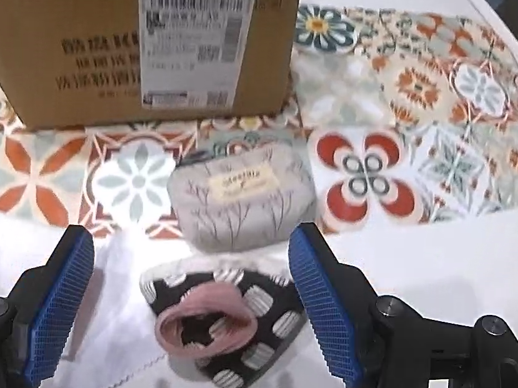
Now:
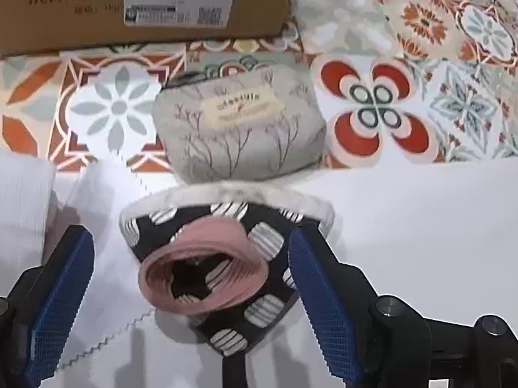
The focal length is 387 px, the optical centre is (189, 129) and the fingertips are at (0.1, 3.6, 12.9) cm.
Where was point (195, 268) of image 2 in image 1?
[200, 322]
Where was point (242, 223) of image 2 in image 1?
[239, 287]
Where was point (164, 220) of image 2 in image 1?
[175, 284]
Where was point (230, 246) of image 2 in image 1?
[228, 306]
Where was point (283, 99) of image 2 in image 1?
[280, 175]
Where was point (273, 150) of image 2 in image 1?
[268, 223]
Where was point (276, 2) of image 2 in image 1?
[275, 86]
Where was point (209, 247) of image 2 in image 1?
[211, 307]
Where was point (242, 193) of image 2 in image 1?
[238, 262]
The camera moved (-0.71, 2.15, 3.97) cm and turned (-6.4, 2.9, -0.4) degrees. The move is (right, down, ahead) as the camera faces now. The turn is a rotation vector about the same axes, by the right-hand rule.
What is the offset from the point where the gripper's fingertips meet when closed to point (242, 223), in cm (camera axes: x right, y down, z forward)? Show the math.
Match in image 1: (239, 287)
Lens distortion: too large to triangulate
Estimated depth ≈ 16.8 cm
Right of the camera ≈ 2.4 cm
Down from the camera ≈ 4.2 cm
Offset = (right, down, depth) − fingertips = (2.4, 4.2, 16.8) − (0.1, 3.6, 12.9) = (2.3, 0.6, 3.9) cm
Would closing now pinch that exact spot? no
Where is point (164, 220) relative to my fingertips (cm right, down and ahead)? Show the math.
Match in image 1: (175, 284)
Lens distortion: too large to triangulate
Estimated depth ≈ 17.1 cm
Right of the camera = (x − centre x) × depth / focal length = (164 − 189) × 17.1 / 387 = -1.1 cm
Down from the camera = (y − centre y) × depth / focal length = (220 − 129) × 17.1 / 387 = 4.0 cm
Offset = (right, down, depth) − fingertips = (-1.1, 4.0, 17.1) − (0.1, 3.6, 12.9) = (-1.2, 0.4, 4.2) cm
Would closing now pinch that exact spot? no
